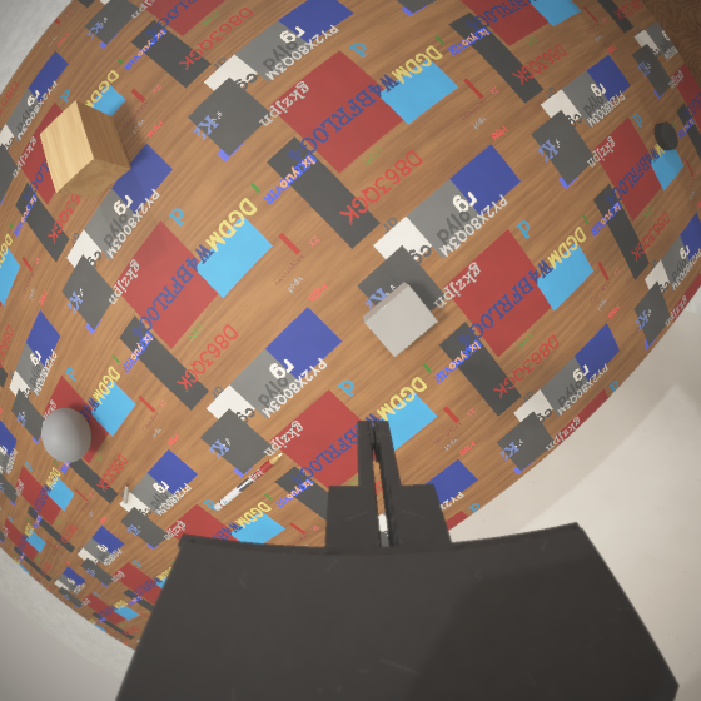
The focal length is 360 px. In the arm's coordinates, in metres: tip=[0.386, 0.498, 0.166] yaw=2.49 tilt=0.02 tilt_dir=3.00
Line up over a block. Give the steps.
Block: pixel (399, 319)
Going straight down, the gripper lands at: (359, 353)
Offset right in the picture ≈ 0.028 m
Offset up in the picture ≈ 0.033 m
Picture right, in the arm's axes = (cos(yaw), sin(yaw)) = (cos(2.49), sin(2.49)) = (-0.795, 0.606)
Picture up, in the arm's axes = (-sin(yaw), cos(yaw)) = (-0.606, -0.795)
Move = offset right · picture right + offset up · picture up = 0.028 · (-0.795, 0.606) + 0.033 · (-0.606, -0.795) = (-0.042, -0.009) m
Goal = tip + move = (0.386, 0.498) + (-0.042, -0.009) = (0.344, 0.489) m
Distance to move = √((-0.042)² + (-0.009)²) = 0.043 m
Lined up already (within 0.02 m)? 0.043 ≥ 0.02, so no
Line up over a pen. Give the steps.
Pen: pixel (247, 482)
Going straight down, the gripper lands at: (359, 353)
Offset right in the picture ≈ -0.107 m
Offset up in the picture ≈ -0.129 m
Picture right, in the arm's axes = (cos(yaw), sin(yaw)) = (cos(2.49), sin(2.49)) = (-0.795, 0.606)
Picture up, in the arm's axes = (-sin(yaw), cos(yaw)) = (-0.606, -0.795)
Move = offset right · picture right + offset up · picture up = -0.107 · (-0.795, 0.606) + (-0.129) · (-0.606, -0.795) = (0.163, 0.038) m
Goal = tip + move = (0.386, 0.498) + (0.163, 0.038) = (0.549, 0.536) m
Distance to move = √(0.163² + 0.038²) = 0.167 m
Lined up already (within 0.02 m)? 0.167 ≥ 0.02, so no
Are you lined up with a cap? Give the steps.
Cap: pixel (666, 137)
Going straight down, the gripper lands at: (359, 353)
Offset right in the picture ≈ 0.316 m
Offset up in the picture ≈ 0.235 m
Picture right, in the arm's axes = (cos(yaw), sin(yaw)) = (cos(2.49), sin(2.49)) = (-0.795, 0.606)
Picture up, in the arm's axes = (-sin(yaw), cos(yaw)) = (-0.606, -0.795)
Move = offset right · picture right + offset up · picture up = 0.316 · (-0.795, 0.606) + 0.235 · (-0.606, -0.795) = (-0.394, 0.005) m
Goal = tip + move = (0.386, 0.498) + (-0.394, 0.005) = (-0.008, 0.503) m
Distance to move = √((-0.394)² + 0.005²) = 0.394 m
Lined up (within 0.02 m)? 0.394 ≥ 0.02, so no
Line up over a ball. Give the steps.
Ball: pixel (66, 434)
Going straight down, the gripper lands at: (359, 353)
Offset right in the picture ≈ -0.279 m
Offset up in the picture ≈ -0.068 m
Picture right, in the arm's axes = (cos(yaw), sin(yaw)) = (cos(2.49), sin(2.49)) = (-0.795, 0.606)
Picture up, in the arm's axes = (-sin(yaw), cos(yaw)) = (-0.606, -0.795)
Move = offset right · picture right + offset up · picture up = -0.279 · (-0.795, 0.606) + (-0.068) · (-0.606, -0.795) = (0.263, -0.115) m
Goal = tip + move = (0.386, 0.498) + (0.263, -0.115) = (0.649, 0.383) m
Distance to move = √(0.263² + (-0.115)²) = 0.287 m
Lined up already (within 0.02 m)? 0.287 ≥ 0.02, so no
